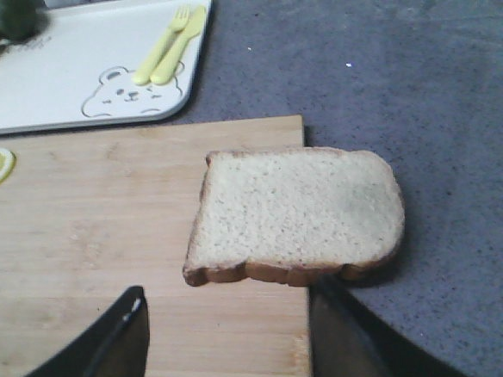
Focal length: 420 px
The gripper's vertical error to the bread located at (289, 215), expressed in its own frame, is 3.9 cm down.
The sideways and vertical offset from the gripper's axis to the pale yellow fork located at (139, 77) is 10.0 cm to the left and 2.9 cm up.
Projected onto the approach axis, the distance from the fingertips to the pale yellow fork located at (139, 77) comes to 39.0 cm.
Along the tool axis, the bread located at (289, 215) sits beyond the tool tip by 16.0 cm.
